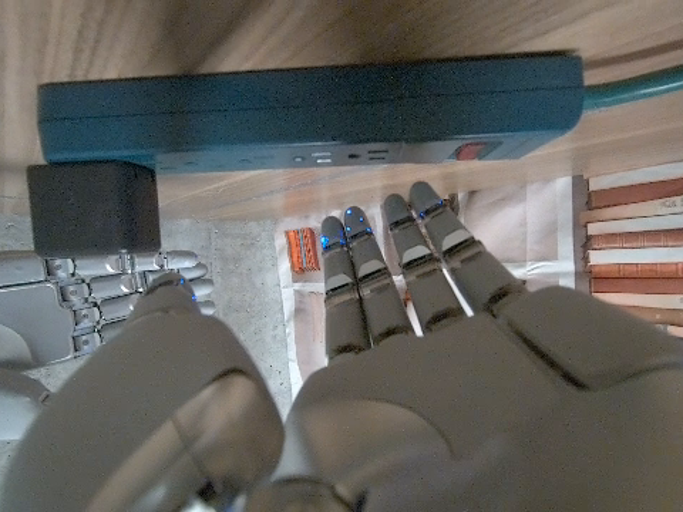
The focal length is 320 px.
Using depth, how far is pixel (12, 327) from pixel (152, 239)? In millimeters, please. A rough figure will do. Use a full sentence. -> The real-world distance between pixel (12, 327) and pixel (152, 239) is approximately 167 mm.
Using depth, how far is the strip at (310, 110) from the adapter at (93, 209)? In millimeters, please. A rough figure will do. Use a full sentence. -> The real-world distance between the strip at (310, 110) and the adapter at (93, 209) is approximately 121 mm.
Using depth, how far is pixel (73, 286) from pixel (103, 43)? In millimeters, please. A rough figure will do. Use a full sentence. -> The real-world distance between pixel (73, 286) and pixel (103, 43) is approximately 215 mm.
Using depth, how far is pixel (411, 147) from pixel (124, 292)? In millimeters, please. A rough figure will do. Use a full sentence. -> The real-world distance between pixel (411, 147) and pixel (124, 292) is approximately 271 mm.
Which of the adapter at (93, 209) and pixel (12, 327) is the camera farther from? Use a full sentence. -> In this photo, of the adapter at (93, 209) and pixel (12, 327), the more distant one is pixel (12, 327).
Pixel (152, 239) or pixel (103, 43), farther from camera? Use a full sentence. -> Comparing pixel (152, 239) with pixel (103, 43), the object at greater depth is pixel (152, 239).
How far away from the viewer does the strip at (310, 110) sit? In millimeters, please. A rough figure will do. Use a full sentence. -> The strip at (310, 110) sits 152 mm from the camera.
